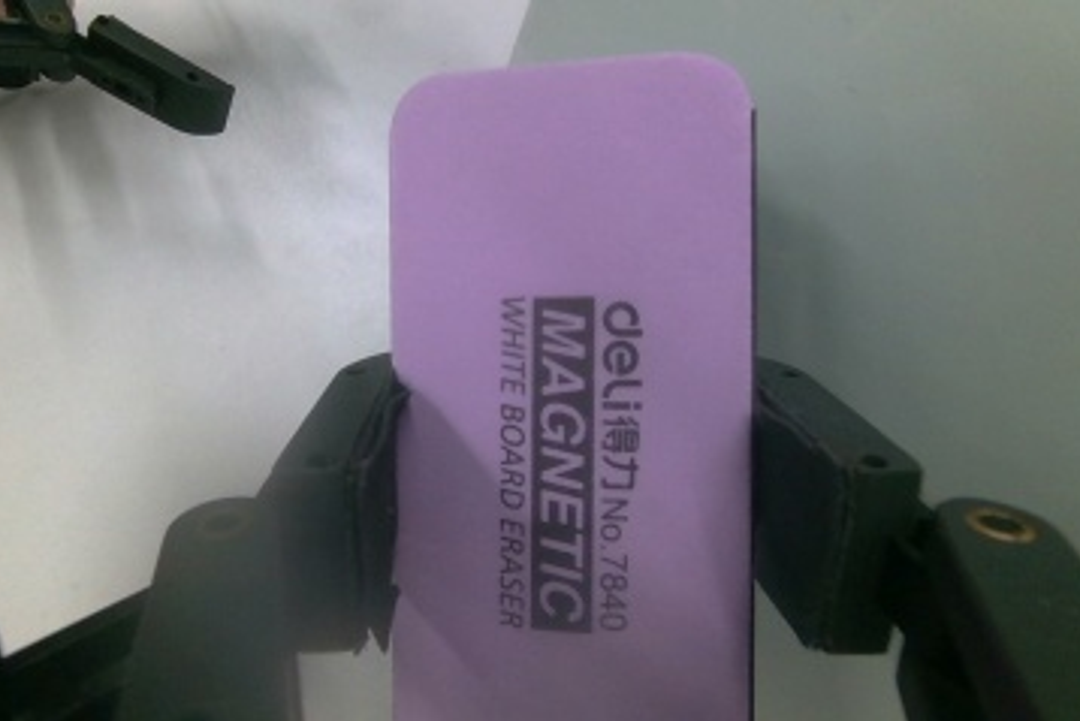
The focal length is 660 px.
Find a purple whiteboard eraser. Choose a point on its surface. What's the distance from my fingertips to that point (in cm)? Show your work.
Where the fingertips would meet: at (557, 399), depth ≈ 11.2 cm
Purple whiteboard eraser: at (571, 167), depth ≈ 8.7 cm
Forward = object depth - fingertip depth = 8.7 - 11.2 = -2.5 cm
Right of the fingertips ≈ 0.0 cm
Down from the fingertips ≈ -3.2 cm
Distance = sqrt(forward^2 + right^2 + down^2) = sqrt((-2.5)^2 + 0.0^2 + (-3.2)^2) = 4.1 cm
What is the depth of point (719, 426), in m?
0.08
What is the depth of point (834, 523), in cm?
7.0
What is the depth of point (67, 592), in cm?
17.7
